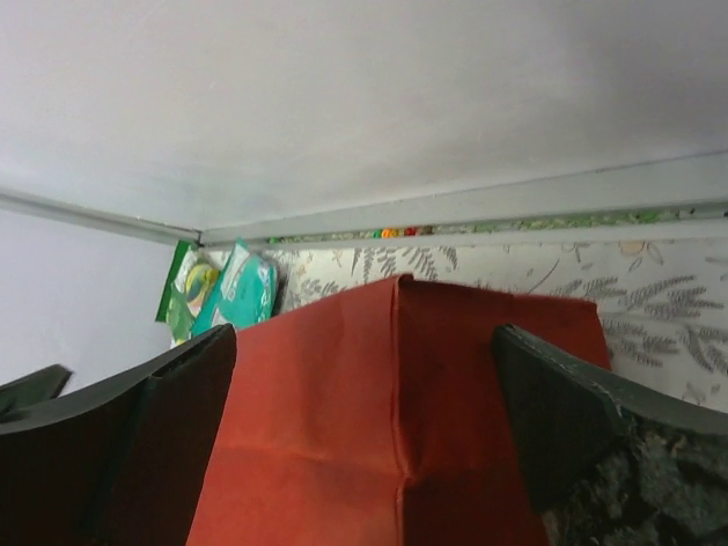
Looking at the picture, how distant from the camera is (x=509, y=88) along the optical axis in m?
0.168

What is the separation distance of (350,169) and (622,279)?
0.172 metres

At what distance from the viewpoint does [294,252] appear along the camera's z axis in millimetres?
455

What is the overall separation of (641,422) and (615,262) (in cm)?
15.1

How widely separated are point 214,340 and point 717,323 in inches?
6.96

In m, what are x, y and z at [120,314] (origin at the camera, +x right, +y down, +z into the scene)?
(-0.409, 0.068, 0.763)

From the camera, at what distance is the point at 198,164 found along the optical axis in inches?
13.59

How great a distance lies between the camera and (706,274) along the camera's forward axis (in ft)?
0.564

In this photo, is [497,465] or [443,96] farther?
[443,96]

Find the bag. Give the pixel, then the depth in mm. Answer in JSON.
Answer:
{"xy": [374, 433], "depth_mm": 120}

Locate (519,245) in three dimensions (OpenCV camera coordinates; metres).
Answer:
(0.083, -0.015, 0.243)

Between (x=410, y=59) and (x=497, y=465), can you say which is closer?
(x=497, y=465)

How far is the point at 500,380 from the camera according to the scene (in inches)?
5.52

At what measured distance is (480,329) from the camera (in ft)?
0.466

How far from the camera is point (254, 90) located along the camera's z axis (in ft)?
0.666

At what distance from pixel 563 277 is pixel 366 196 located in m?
0.179

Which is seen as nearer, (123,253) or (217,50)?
(217,50)

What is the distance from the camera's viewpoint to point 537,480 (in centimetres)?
11.2
